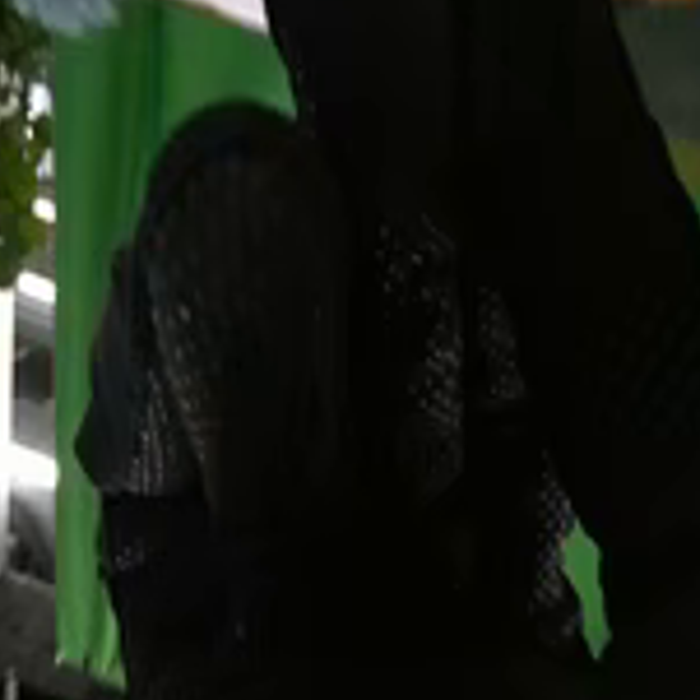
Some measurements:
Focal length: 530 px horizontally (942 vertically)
(1) Which is the closer of the two, the point at (95, 628) or the point at (44, 118)?
Solution: point at (95, 628)
(2) What's the depth to the point at (62, 234) in metres?
Solution: 1.30
(3) Which sits further from the lens, the point at (30, 113) or the point at (6, 586)?
Solution: point at (6, 586)
(4) From the point at (44, 118), how far is the point at (62, 234) in metres?
Solution: 1.58
